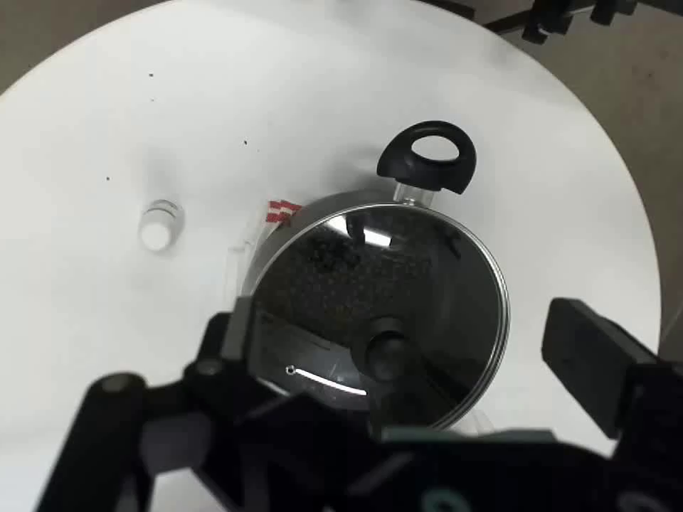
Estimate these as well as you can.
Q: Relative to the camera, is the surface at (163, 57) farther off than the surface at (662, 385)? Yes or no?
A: yes
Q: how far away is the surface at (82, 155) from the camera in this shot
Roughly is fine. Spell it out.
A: forty-nine centimetres
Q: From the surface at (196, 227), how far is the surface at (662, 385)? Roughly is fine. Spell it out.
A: forty-seven centimetres
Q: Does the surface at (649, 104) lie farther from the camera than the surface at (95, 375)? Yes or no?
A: yes
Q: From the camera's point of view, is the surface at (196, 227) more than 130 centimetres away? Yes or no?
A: no
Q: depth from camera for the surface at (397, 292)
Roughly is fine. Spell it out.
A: fifty-seven centimetres
